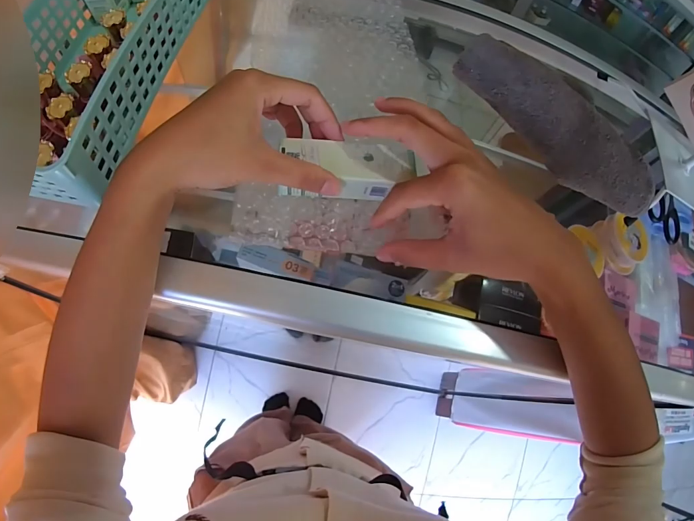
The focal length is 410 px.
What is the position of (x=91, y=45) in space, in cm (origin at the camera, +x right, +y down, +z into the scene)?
(-18.4, -17.5, 23.7)

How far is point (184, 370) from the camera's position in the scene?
1.082 m

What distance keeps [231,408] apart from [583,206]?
1.098m

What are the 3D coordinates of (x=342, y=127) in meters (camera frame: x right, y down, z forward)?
(-0.001, -0.089, 0.264)

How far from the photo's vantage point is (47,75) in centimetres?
22.2

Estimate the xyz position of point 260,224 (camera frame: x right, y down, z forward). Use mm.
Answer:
(-58, -25, 275)

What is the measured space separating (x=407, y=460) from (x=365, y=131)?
1.207 metres

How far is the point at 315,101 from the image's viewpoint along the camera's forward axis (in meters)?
0.251

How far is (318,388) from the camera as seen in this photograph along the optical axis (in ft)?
4.041

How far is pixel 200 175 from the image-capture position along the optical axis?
219mm

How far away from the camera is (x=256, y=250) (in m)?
0.326

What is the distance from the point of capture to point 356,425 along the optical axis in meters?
1.216

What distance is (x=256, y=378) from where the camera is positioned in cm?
121.8

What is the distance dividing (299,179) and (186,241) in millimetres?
170

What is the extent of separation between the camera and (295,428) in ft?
3.785
